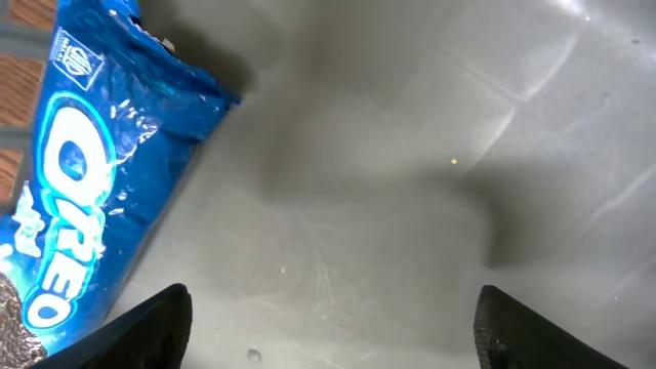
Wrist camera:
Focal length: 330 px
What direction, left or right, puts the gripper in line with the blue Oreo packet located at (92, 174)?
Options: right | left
left

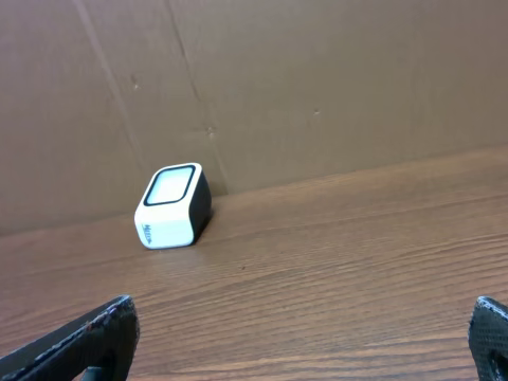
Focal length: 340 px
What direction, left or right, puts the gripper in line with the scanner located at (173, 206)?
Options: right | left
left

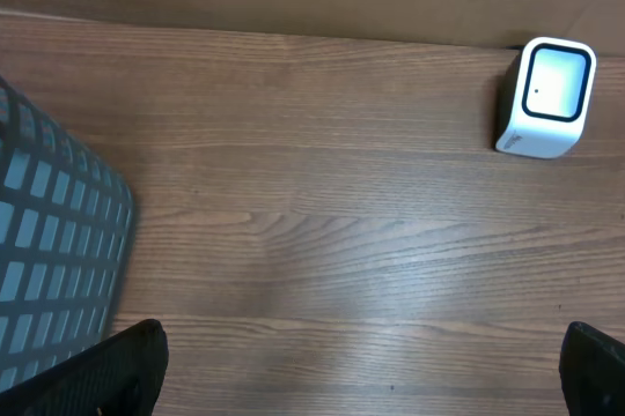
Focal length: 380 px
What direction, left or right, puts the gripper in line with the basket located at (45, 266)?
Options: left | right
left

